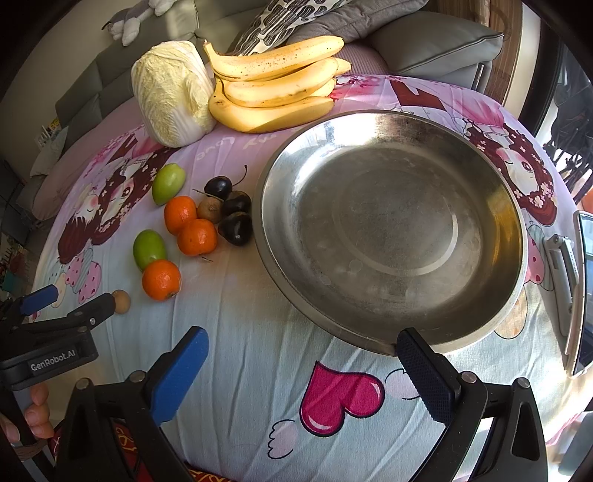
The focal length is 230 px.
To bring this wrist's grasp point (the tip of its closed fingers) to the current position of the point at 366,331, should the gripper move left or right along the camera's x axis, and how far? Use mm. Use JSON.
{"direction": "right", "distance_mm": 38}

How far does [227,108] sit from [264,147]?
0.278ft

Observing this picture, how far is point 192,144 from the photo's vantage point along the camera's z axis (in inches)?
11.27

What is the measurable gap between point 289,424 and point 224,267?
13.3cm

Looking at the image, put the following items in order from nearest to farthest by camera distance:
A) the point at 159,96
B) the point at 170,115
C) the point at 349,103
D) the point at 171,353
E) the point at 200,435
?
the point at 171,353 → the point at 200,435 → the point at 159,96 → the point at 170,115 → the point at 349,103

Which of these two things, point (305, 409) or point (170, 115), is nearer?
point (305, 409)

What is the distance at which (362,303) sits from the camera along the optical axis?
15.7 centimetres

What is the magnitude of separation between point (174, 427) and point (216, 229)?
0.613ft

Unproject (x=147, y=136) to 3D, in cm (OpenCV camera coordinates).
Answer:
(-33.0, -26.9, 35.1)

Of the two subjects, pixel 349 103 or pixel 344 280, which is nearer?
pixel 344 280

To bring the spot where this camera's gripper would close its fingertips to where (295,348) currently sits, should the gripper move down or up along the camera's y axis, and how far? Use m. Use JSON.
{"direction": "down", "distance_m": 0.023}

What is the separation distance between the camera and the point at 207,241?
18.1 cm

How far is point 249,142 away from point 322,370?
0.27 m

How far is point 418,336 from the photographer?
3.67 inches

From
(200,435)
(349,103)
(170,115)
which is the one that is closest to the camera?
(200,435)

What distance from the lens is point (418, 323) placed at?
0.14 m

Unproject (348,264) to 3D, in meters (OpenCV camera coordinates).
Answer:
(0.036, 0.002, 0.171)

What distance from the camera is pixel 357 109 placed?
26.0cm

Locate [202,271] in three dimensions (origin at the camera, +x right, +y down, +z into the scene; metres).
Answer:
(-0.086, 0.009, 0.187)

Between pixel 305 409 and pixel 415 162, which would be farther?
pixel 415 162

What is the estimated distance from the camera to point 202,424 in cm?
13.0

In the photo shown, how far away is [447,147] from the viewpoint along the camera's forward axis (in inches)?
7.19

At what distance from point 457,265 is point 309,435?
17.0 cm

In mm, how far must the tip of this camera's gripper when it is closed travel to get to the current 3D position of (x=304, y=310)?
8

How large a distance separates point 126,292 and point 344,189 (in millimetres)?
244

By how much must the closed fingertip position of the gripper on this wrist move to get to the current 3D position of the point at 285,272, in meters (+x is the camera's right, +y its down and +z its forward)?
(-0.011, -0.030, 0.015)

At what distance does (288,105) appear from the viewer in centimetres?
24.4
